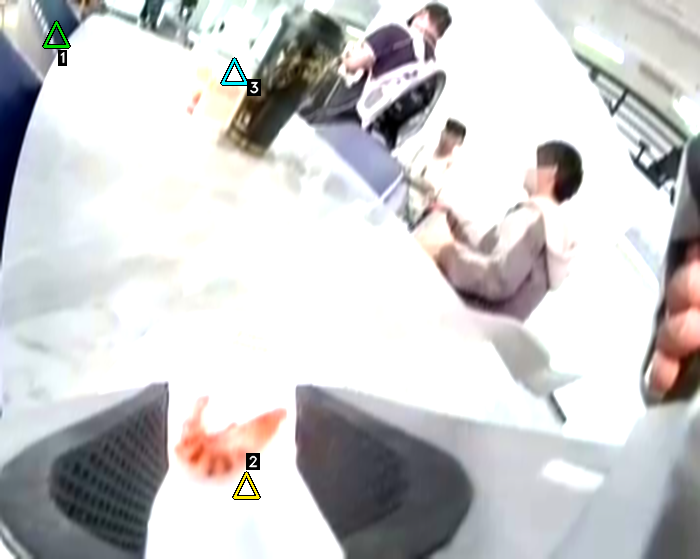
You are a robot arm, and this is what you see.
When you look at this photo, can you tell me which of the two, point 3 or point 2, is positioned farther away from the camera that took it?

Point 3.

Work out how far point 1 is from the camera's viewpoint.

20.5 centimeters.

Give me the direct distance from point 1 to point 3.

34.0 centimeters.

